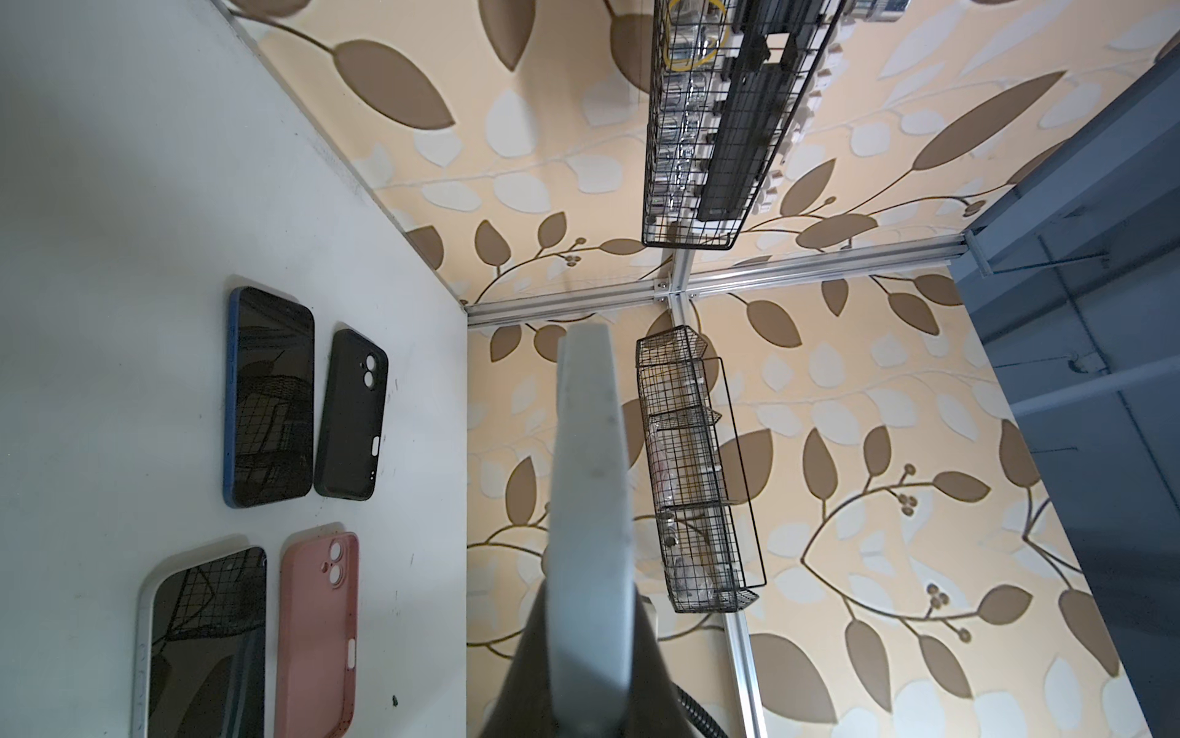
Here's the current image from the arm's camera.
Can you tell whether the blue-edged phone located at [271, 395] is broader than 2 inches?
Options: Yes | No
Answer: Yes
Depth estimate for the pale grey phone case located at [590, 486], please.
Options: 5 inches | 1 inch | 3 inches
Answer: 3 inches
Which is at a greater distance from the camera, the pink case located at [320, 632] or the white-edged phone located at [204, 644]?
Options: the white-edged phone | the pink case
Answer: the pink case
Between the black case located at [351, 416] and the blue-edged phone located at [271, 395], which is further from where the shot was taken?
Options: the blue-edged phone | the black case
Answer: the black case
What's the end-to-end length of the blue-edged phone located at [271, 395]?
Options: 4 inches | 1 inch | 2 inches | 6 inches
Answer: 6 inches
